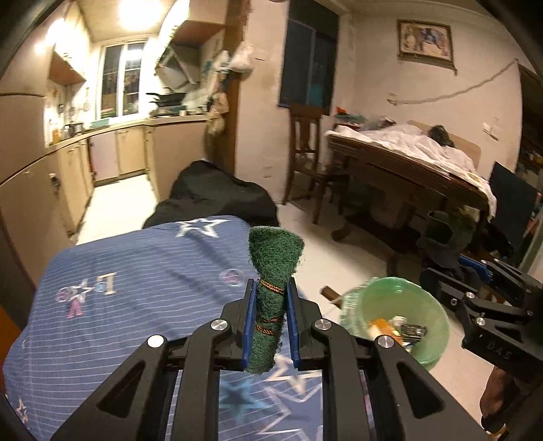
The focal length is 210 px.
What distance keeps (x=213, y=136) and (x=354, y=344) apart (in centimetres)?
160.6

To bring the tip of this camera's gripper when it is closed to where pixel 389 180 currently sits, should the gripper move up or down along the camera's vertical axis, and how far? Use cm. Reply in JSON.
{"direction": "up", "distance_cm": 28.5}

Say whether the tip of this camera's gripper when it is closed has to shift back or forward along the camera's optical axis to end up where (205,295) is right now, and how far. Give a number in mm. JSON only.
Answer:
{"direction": "forward", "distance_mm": 209}

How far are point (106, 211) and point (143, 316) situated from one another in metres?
2.020

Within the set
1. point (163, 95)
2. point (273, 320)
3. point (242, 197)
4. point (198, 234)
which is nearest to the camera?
point (273, 320)

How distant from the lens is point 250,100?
1318 millimetres

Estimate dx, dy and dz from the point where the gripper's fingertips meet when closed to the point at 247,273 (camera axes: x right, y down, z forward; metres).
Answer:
(-0.045, 0.045, 0.261)

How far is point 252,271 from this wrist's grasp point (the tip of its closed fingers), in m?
0.272

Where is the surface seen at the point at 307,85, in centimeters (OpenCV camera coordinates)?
(34.3, -137.8, 160.7)

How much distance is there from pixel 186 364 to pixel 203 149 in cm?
178.2

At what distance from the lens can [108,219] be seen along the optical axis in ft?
4.916

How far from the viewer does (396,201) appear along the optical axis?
114.6 cm

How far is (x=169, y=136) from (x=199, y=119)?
271 mm

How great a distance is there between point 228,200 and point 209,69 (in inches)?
55.91

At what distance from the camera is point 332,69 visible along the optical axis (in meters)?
1.673

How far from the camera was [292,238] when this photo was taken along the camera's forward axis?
0.121 m

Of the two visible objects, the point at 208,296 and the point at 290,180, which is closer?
the point at 208,296

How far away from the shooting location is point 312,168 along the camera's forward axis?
6.054 ft

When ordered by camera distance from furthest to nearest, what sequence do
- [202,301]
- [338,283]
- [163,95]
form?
[163,95] > [338,283] > [202,301]

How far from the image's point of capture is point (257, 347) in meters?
0.107

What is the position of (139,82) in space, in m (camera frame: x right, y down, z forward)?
(-2.139, -2.423, 2.214)

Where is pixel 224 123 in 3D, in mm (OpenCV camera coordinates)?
(-344, -802, 1380)

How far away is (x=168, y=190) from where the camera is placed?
157.4 cm

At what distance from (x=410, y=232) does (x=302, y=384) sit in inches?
58.49

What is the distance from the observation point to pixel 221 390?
0.203m

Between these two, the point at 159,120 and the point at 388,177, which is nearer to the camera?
the point at 388,177

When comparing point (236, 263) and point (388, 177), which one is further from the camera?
point (388, 177)
